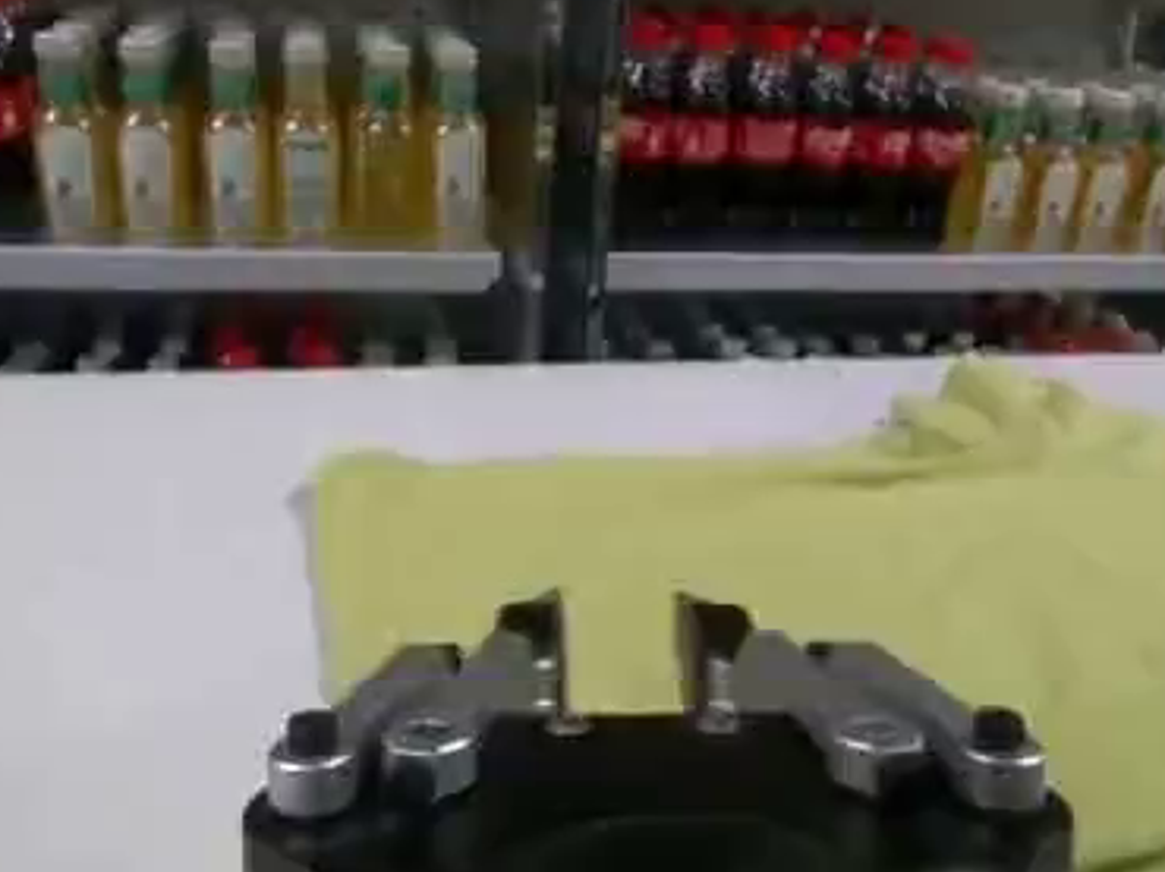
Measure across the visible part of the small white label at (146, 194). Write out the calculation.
True span ≈ 10.3 cm
Edge pixels: (146, 127), (146, 237)
Span in the image = 237 − 127 = 110 px
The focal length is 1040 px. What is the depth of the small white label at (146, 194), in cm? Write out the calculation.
Distance = focal length × true span ÷ span in the image = 1040 × 10.3 ÷ 110 = 97.4 cm
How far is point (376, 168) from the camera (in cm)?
103.0
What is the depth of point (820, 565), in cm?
39.4
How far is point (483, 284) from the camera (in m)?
1.054
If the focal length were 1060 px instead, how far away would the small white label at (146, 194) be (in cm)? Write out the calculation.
Distance = focal length × true span ÷ span in the image = 1060 × 10.3 ÷ 110 = 99.3 cm
